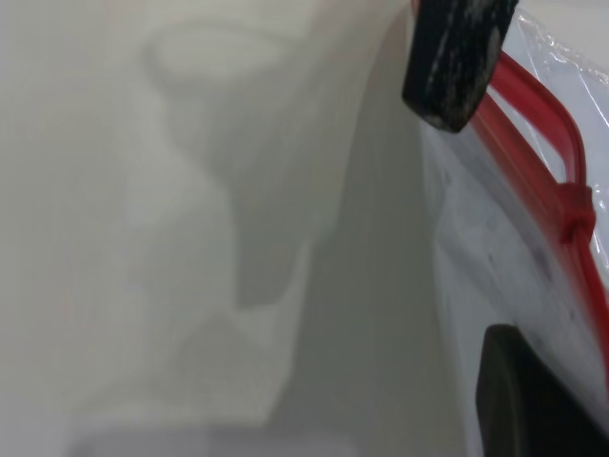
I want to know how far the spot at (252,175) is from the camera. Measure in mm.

Approx. 245 mm

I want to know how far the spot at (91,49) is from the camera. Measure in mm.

Approx. 249 mm

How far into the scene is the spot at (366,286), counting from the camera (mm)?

Approx. 236 mm

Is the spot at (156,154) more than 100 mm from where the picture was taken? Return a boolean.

True

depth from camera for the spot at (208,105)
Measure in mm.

Approx. 252 mm

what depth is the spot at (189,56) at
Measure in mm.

Approx. 259 mm

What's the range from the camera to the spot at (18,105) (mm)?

Approx. 234 mm

